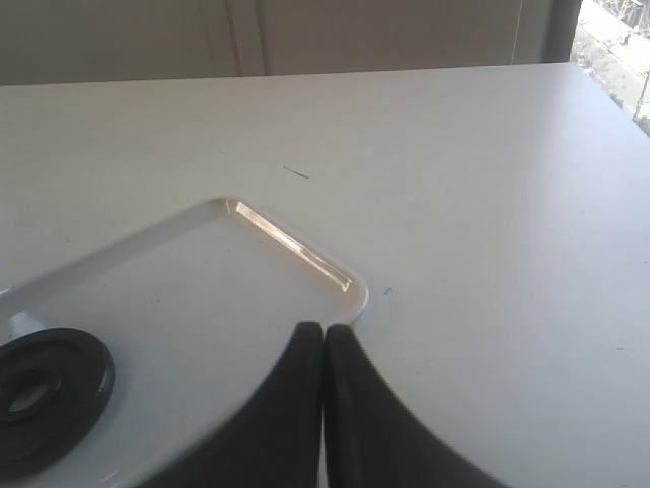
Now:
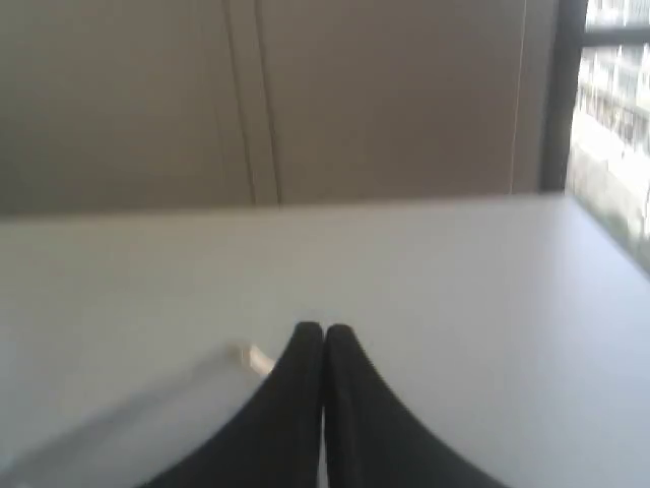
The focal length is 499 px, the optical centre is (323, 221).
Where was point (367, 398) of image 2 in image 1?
on the gripper
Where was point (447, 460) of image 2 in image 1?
on the gripper
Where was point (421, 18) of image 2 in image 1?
out of view
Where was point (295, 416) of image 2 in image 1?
on the gripper
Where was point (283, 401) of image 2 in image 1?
on the gripper
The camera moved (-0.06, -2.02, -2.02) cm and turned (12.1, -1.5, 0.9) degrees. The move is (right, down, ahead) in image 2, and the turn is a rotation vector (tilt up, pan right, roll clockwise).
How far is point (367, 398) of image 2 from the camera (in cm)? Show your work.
Same point in image 1: it moves with the camera, so can't triangulate
Depth ≈ 8.3 cm
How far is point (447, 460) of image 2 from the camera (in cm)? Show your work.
Same point in image 1: it moves with the camera, so can't triangulate
Depth ≈ 6.8 cm
